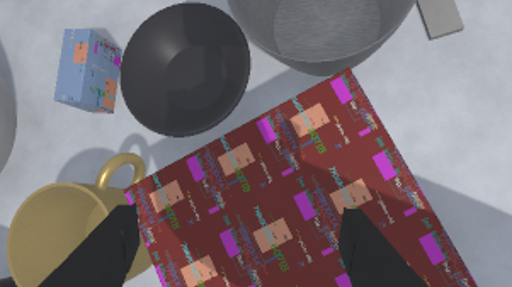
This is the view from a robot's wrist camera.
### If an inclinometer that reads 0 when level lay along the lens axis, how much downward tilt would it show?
Approx. 75°.

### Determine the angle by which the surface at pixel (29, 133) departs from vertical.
Approx. 90°.

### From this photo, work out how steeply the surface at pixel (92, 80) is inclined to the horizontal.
Approx. 90°.

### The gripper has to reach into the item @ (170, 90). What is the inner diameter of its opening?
Approx. 12.3 cm.

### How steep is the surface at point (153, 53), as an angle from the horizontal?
Approx. 42°.

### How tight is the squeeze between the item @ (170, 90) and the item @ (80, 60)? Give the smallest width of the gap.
Approx. 2.3 cm.

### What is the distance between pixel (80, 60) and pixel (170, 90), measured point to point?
Approx. 8.5 cm.

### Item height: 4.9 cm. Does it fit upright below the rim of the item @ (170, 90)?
Nope.

